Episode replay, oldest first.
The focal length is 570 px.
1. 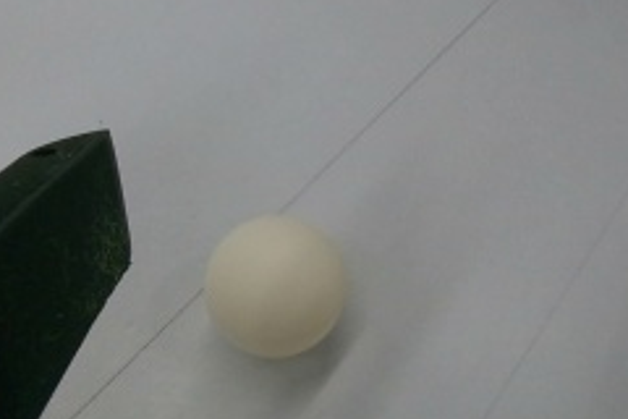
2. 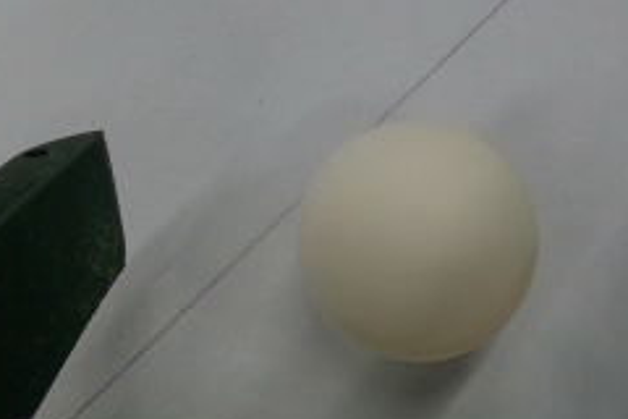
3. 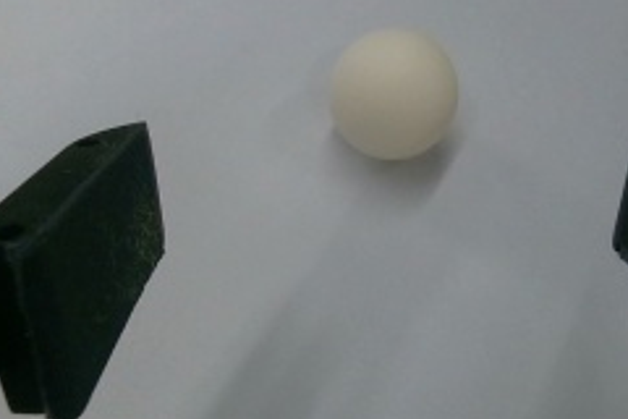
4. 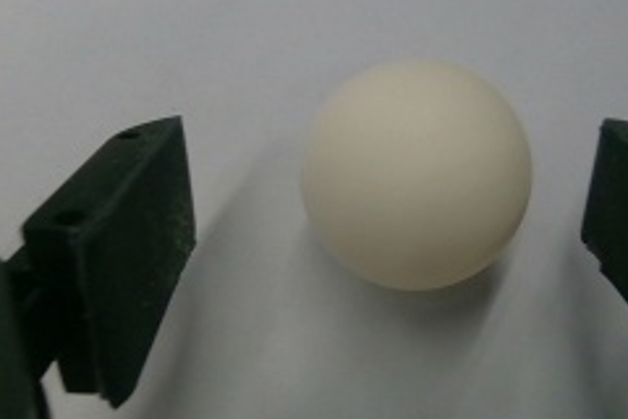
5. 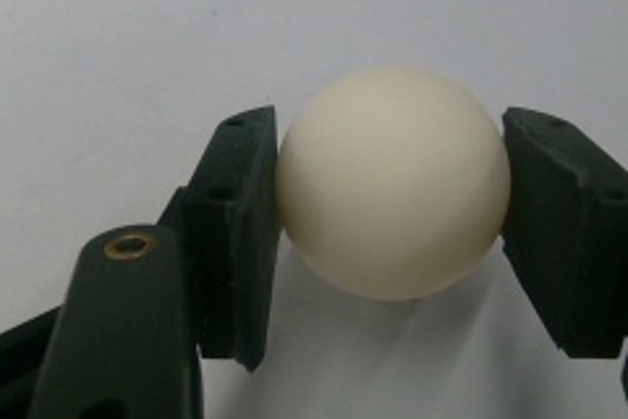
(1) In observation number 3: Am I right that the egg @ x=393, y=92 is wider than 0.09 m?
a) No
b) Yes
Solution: a
